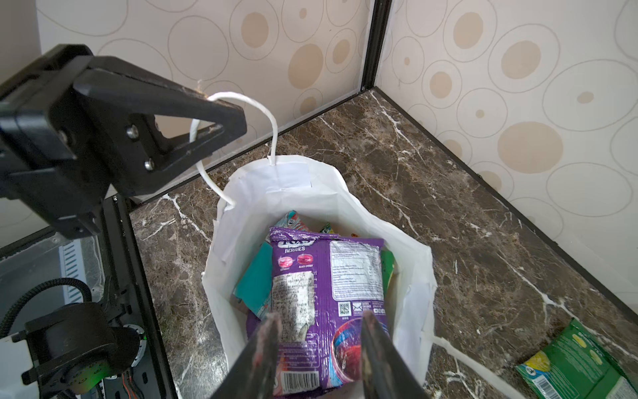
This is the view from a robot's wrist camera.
Query: Would 'it's to the left of the purple snack packet at x=326, y=268' be a correct hint for locating the handle at x=216, y=187 in this photo?
Result: Yes.
Query: As the camera sees it, on which side, right or left, is the purple snack packet at x=326, y=268 free to be touched without a sideways swipe also catching the handle at x=216, y=187?
Result: Right.
